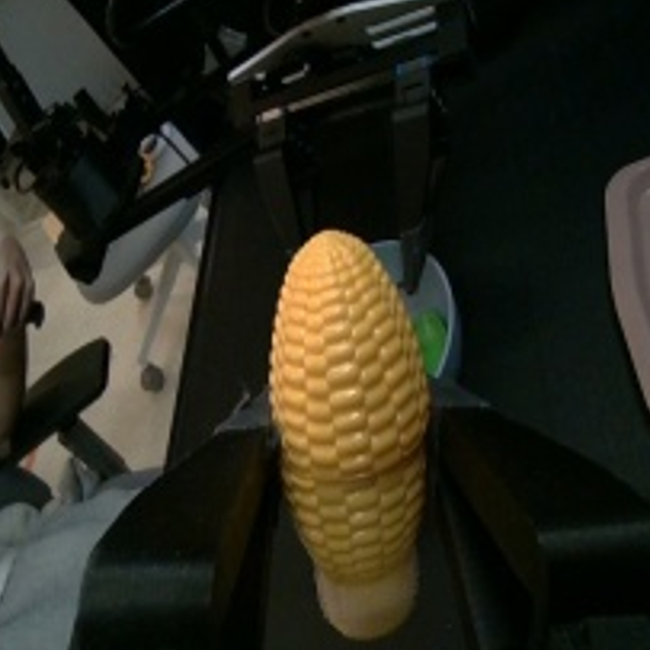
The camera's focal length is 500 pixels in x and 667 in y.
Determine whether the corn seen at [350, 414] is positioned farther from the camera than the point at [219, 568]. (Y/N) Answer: Y.
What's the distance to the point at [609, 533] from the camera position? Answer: 7.3 cm.
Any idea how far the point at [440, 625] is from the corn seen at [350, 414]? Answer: 22.1 cm.
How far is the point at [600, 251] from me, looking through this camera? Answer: 34.5 cm.
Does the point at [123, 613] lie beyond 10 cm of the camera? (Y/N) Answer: N.
